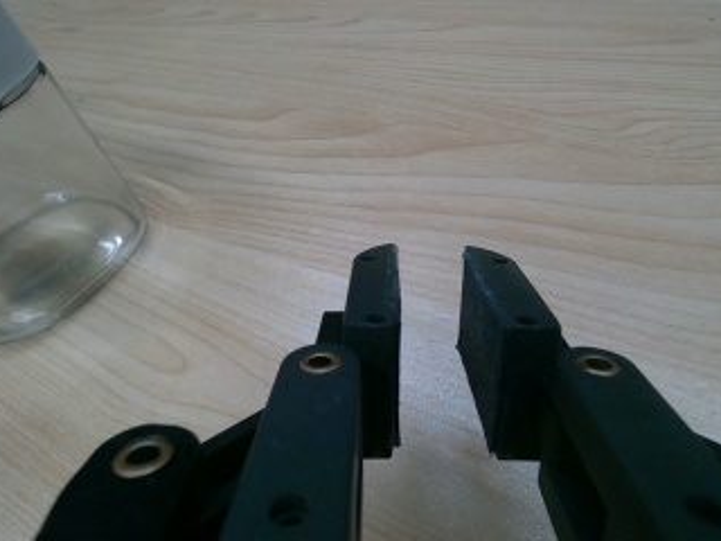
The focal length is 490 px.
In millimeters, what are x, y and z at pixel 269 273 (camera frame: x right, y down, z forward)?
(-32, 1, 176)

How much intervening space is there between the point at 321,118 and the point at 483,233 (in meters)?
0.108

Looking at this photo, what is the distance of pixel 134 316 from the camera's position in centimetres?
17.6

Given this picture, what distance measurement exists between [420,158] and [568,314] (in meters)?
0.091

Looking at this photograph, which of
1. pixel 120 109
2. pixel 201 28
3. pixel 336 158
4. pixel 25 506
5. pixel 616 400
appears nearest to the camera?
pixel 616 400

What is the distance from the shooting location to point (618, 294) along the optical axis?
14.4 cm

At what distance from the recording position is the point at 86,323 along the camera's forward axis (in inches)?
7.02

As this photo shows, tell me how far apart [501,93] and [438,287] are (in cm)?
11.5

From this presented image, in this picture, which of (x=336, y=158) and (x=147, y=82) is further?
(x=147, y=82)

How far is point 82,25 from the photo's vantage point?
38.0 cm

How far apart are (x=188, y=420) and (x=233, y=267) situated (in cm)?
5.8

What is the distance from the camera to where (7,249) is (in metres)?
0.175

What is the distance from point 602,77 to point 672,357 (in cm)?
14.4

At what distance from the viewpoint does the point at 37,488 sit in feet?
0.462

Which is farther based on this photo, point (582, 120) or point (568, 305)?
point (582, 120)

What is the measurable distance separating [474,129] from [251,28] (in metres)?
0.190

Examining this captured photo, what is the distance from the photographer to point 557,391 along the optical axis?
69 millimetres

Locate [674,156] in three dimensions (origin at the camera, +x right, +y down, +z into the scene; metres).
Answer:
(0.118, -0.043, 0.176)

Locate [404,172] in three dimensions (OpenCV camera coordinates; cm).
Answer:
(1.8, -4.0, 19.8)

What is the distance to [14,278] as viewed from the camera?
0.178 metres

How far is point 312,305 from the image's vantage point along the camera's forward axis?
164 millimetres

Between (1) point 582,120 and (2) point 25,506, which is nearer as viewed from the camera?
(2) point 25,506

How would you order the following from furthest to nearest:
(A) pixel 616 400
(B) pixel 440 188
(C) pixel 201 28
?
(C) pixel 201 28, (B) pixel 440 188, (A) pixel 616 400
